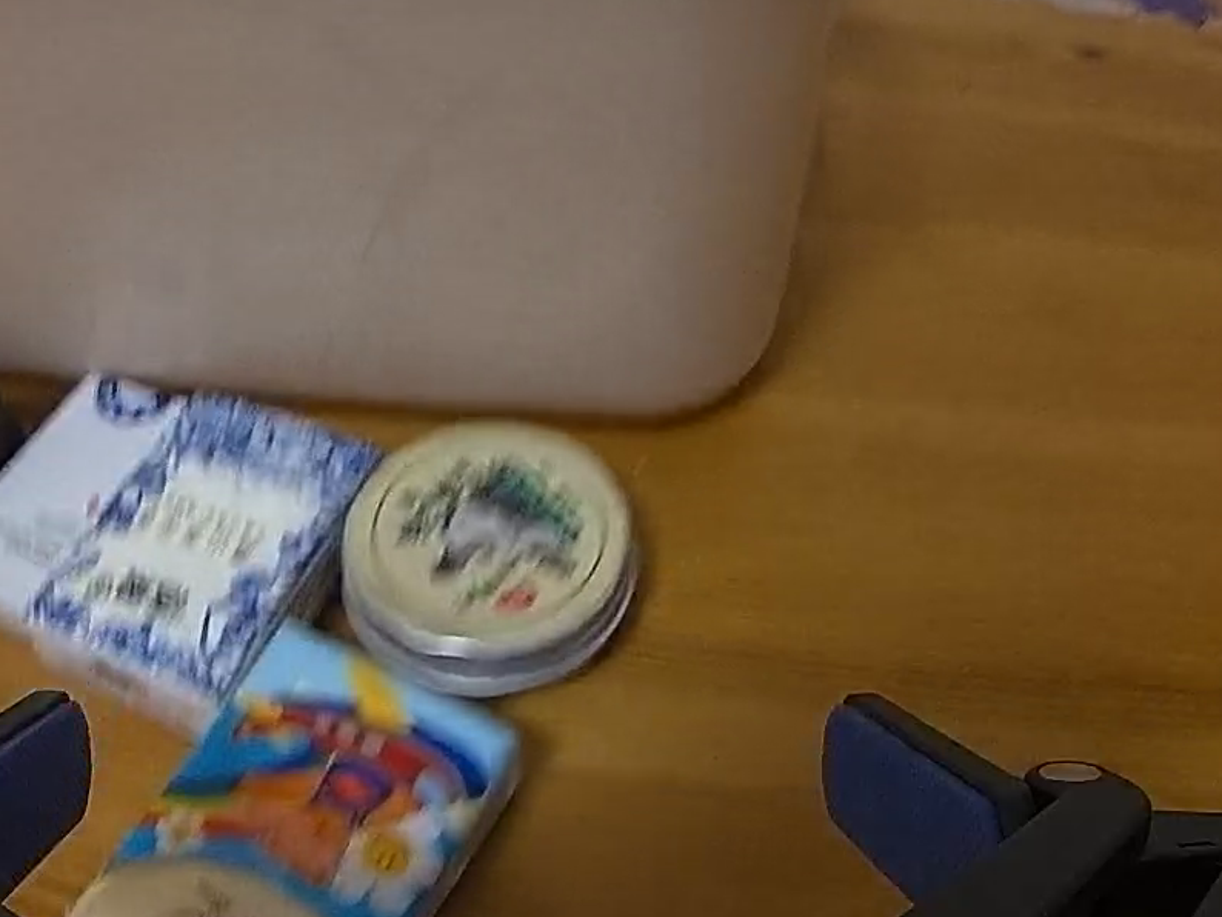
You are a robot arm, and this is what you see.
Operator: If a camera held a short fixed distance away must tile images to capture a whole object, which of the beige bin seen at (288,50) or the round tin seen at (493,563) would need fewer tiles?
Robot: the round tin
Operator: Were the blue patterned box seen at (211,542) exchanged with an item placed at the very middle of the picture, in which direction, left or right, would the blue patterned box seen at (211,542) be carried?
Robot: right
